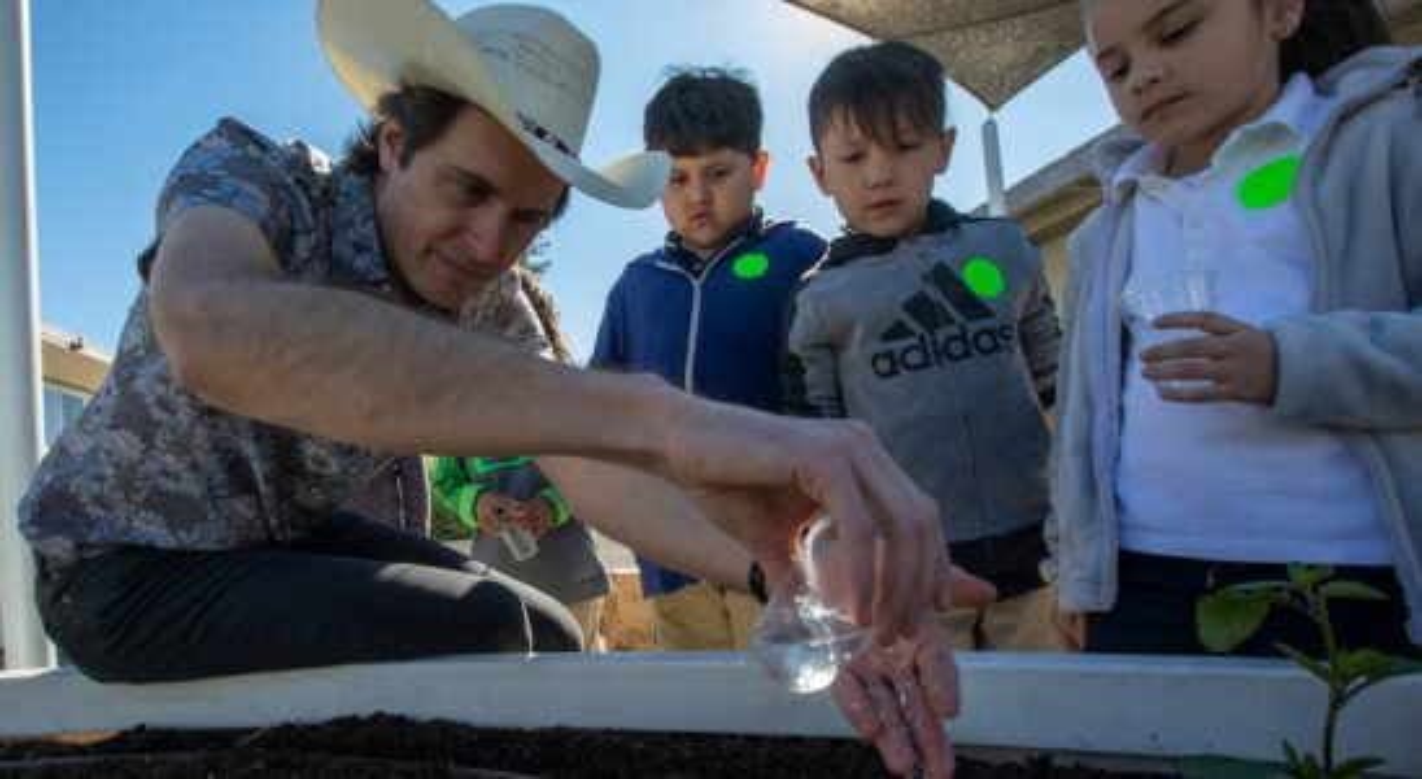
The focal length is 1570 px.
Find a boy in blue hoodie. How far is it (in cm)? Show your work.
Position in the image: (704, 302)
Opposite edges: (694, 645), (714, 68)
Apparent span = √((714 − 694)² + (645 − 68)²) = 577 px
Real span ≈ 73.6 cm
Depth = focal length × real span ÷ apparent span = 1570 × 73.6 ÷ 577 = 200.3 cm
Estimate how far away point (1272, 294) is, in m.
1.28
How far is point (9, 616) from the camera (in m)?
1.87
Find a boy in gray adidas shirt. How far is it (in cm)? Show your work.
Position in the image: (932, 333)
Opposite edges: (849, 53), (1021, 645)
Apparent span = √((1021 − 849)² + (645 − 53)²) = 616 px
Real span ≈ 67.4 cm
Depth = focal length × real span ÷ apparent span = 1570 × 67.4 ÷ 616 = 171.8 cm
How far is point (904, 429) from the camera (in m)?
1.67
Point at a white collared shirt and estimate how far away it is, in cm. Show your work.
Position in the image: (1239, 442)
Opposite edges: (1228, 141), (1249, 556)
Apparent span = √((1249 − 1228)² + (556 − 141)²) = 416 px
Real span ≈ 34.4 cm
Depth = focal length × real span ÷ apparent span = 1570 × 34.4 ÷ 416 = 129.8 cm
